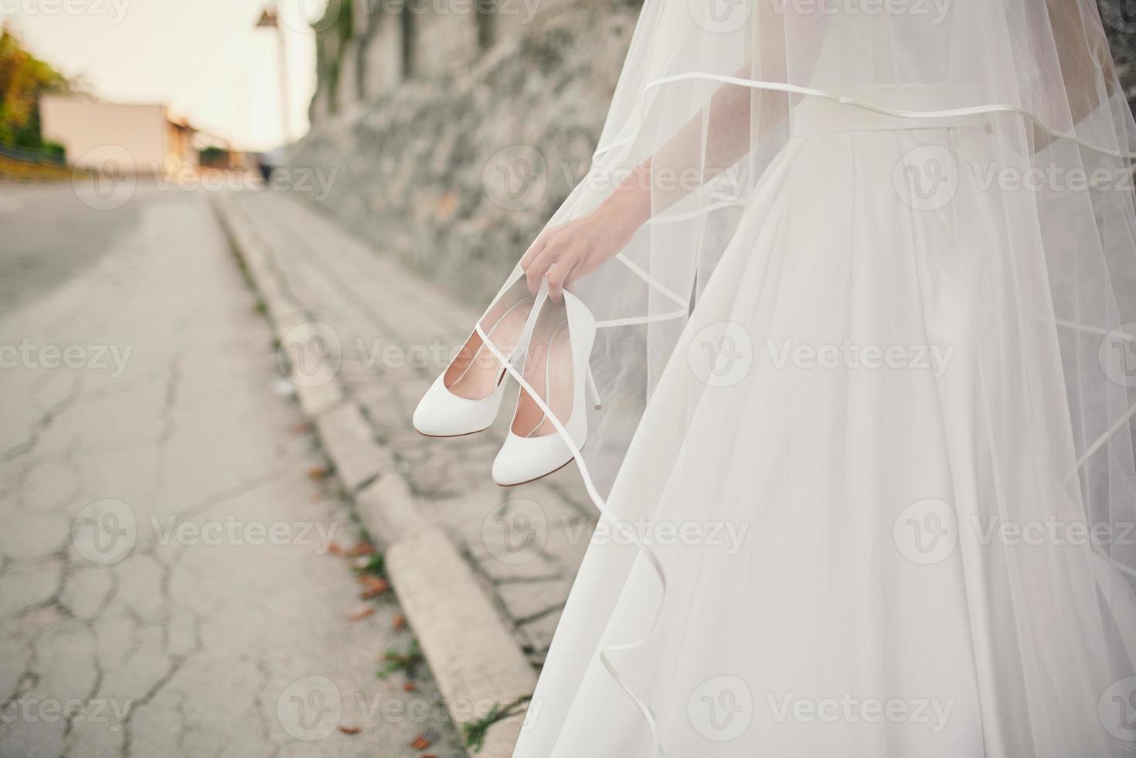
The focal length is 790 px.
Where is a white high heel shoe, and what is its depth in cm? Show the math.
Position in the image: (557, 391)
Opposite edges: (527, 479), (577, 298)
Size in pixels = sqrt((577 - 527)^2 + (479 - 298)^2) = 188 px
Physical size ≈ 20.0 cm
Depth = focal length * physical size / size in pixels = 790 * 20.0 / 188 = 84.0 cm
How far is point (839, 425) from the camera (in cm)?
78.7
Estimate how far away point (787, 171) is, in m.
0.82
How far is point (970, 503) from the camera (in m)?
0.74
